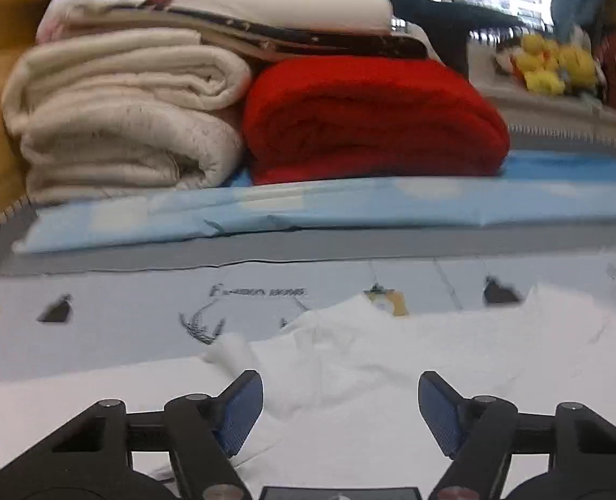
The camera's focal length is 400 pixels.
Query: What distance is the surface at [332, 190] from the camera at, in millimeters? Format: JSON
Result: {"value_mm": 745}
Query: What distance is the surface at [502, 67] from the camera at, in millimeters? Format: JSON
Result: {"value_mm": 1768}
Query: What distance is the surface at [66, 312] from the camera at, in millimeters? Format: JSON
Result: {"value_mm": 488}
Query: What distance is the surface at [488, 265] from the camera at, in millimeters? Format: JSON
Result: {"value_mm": 549}
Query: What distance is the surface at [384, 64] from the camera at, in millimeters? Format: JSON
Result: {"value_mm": 751}
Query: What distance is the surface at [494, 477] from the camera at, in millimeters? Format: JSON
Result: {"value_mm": 59}
